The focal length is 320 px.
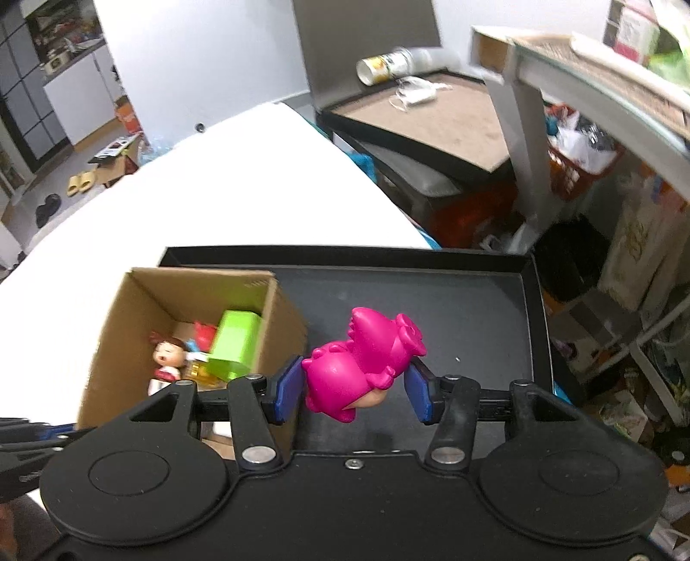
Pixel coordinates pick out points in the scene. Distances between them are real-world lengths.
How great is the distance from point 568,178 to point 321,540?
495 millimetres

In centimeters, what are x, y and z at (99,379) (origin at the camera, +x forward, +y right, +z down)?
(19.3, -20.7, 7.7)

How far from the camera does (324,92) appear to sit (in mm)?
631

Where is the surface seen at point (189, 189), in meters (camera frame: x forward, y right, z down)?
(0.447, -0.262, -0.153)

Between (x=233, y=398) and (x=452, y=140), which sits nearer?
(x=233, y=398)

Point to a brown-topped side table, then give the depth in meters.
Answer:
(439, 116), 0.545 meters

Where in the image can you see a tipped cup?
[388,64]

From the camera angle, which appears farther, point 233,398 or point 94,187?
point 94,187

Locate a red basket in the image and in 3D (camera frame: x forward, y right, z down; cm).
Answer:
[578, 168], at (33.7, 30.3, -15.8)

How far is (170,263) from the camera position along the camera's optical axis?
0.34m

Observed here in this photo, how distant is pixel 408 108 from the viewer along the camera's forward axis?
57.4 cm

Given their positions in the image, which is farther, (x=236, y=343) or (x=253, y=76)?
(x=253, y=76)

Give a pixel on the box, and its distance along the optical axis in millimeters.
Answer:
(172, 294), 257 millimeters

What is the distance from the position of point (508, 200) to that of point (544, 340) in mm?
501

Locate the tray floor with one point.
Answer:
[474,311]

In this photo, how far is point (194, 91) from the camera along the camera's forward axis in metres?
1.14

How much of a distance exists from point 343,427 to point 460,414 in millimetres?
200

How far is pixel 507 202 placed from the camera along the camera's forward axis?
25.53 inches

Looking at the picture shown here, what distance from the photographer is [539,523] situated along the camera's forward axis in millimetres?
34

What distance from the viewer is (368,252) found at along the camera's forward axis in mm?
304

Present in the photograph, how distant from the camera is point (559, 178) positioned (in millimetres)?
385

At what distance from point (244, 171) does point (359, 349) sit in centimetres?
41.8
